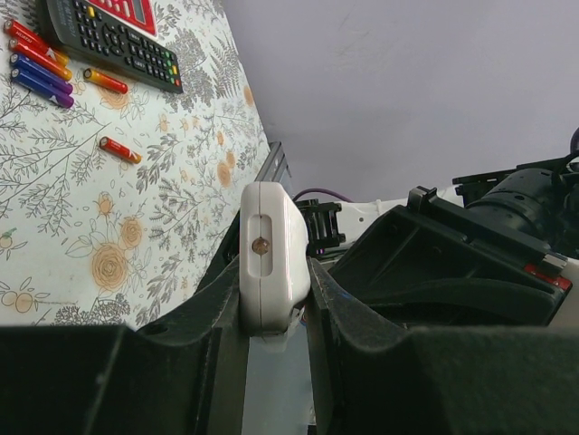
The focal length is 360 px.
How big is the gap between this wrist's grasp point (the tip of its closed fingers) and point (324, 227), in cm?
37.2

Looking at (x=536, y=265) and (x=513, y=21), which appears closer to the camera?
(x=536, y=265)

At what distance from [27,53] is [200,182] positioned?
23.9 cm

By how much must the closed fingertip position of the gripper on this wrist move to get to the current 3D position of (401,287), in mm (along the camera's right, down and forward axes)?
(67, 19, 45)

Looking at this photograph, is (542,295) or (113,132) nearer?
(542,295)

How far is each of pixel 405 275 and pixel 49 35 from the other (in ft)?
0.987

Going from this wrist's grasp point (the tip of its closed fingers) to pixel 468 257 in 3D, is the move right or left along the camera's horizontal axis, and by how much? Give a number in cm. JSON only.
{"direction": "right", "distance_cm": 10.4}

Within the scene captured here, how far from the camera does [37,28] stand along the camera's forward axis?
26.8 cm

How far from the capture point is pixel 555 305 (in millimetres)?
165

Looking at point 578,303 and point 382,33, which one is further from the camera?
point 382,33

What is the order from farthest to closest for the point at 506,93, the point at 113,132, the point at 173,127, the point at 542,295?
the point at 506,93 → the point at 173,127 → the point at 113,132 → the point at 542,295

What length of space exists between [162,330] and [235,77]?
620 millimetres

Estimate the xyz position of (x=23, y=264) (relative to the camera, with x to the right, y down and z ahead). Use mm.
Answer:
(-174, 29, 236)

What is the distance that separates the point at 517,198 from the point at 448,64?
50.9 centimetres

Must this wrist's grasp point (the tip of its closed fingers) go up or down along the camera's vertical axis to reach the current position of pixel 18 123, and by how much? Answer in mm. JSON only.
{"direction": "up", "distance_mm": 86}

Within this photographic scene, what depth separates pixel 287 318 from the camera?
100mm

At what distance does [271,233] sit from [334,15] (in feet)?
2.138

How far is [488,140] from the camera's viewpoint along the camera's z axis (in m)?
0.708

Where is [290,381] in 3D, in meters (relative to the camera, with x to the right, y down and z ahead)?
(0.016, 0.310, 0.685)

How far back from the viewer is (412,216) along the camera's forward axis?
22.1 centimetres

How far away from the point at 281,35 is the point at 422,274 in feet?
1.980

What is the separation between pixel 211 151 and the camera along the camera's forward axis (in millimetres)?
505

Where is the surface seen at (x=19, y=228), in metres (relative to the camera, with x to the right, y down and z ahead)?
(-0.177, 0.005, 0.236)

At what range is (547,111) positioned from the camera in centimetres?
65.6

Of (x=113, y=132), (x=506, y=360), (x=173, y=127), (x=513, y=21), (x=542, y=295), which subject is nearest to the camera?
(x=506, y=360)

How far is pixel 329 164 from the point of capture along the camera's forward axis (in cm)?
80.4

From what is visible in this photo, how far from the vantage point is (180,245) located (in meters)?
0.406
